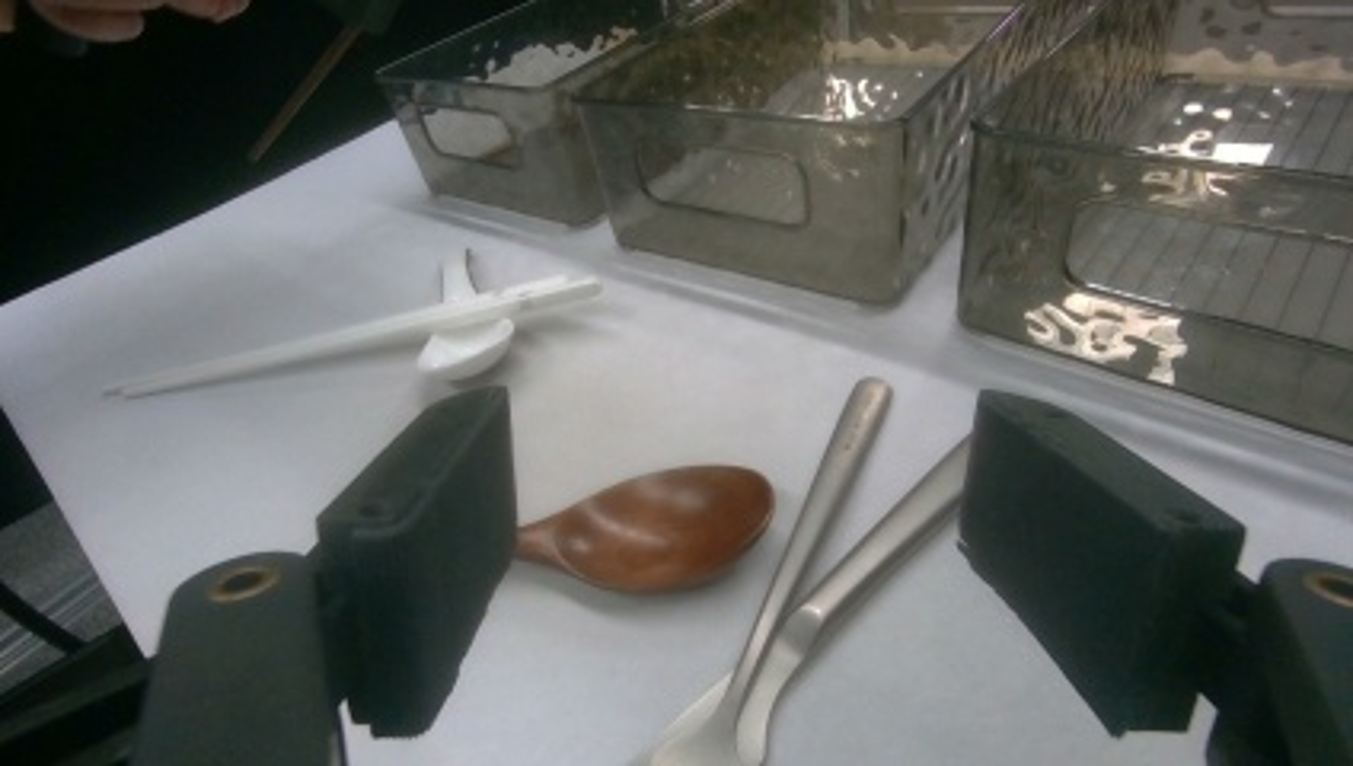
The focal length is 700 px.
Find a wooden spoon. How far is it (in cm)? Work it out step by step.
Location: (649, 537)
Opposite edges: (525, 559), (769, 510)
Size in the image = √((769 − 525)² + (559 − 510)²) = 249 px
Real size ≈ 7.5 cm
Distance from the camera = focal length × real size ÷ size in the image = 700 × 7.5 ÷ 249 = 21.1 cm
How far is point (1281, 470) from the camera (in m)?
0.192
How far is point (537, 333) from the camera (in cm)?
31.0
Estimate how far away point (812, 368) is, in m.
0.260
